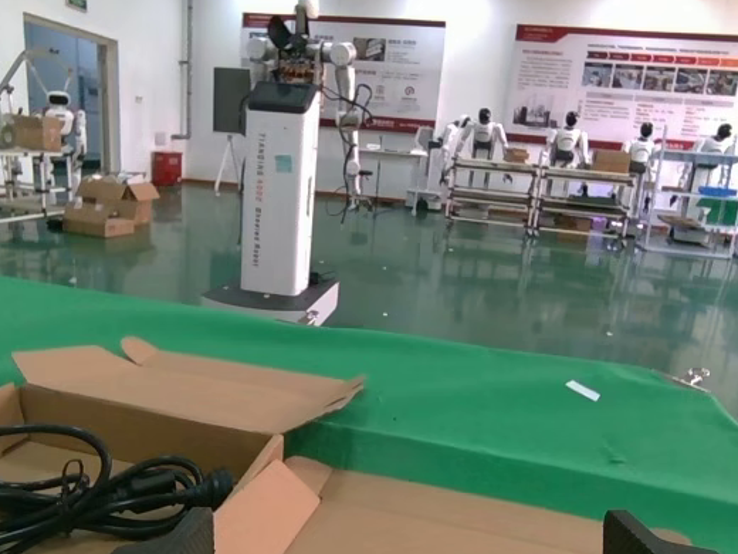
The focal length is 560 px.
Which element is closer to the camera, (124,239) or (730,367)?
(730,367)

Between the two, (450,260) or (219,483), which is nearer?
(219,483)

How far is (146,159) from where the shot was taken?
6.68 m

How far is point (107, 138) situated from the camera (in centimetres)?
623.6

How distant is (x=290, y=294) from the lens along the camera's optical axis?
8.748ft

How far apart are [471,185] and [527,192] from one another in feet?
1.96

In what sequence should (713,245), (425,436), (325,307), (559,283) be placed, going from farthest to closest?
(713,245) → (559,283) → (325,307) → (425,436)

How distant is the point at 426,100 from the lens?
6.40 metres

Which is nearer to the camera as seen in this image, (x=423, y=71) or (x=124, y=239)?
(x=124, y=239)

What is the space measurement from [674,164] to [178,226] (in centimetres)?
501.9

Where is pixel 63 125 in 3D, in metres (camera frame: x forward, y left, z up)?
(4.864, 2.685, 1.328)

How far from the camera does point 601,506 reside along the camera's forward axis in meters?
0.45

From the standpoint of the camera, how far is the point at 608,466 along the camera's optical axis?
49.7 cm

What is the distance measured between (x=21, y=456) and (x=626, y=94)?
22.000ft

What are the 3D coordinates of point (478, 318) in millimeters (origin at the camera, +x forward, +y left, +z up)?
(3389, -669, -256)

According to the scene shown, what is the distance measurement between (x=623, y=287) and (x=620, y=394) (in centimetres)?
396.2

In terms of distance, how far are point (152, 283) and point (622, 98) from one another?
519.9 cm

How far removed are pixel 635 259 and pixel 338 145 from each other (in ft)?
10.91

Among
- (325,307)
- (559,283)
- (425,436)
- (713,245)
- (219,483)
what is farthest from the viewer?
(713,245)

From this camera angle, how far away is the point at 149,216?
5366 millimetres

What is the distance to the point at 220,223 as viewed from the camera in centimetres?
543.0

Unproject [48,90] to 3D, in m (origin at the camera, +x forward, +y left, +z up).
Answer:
(5.443, 3.143, 1.834)

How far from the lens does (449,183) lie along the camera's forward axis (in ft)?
20.10
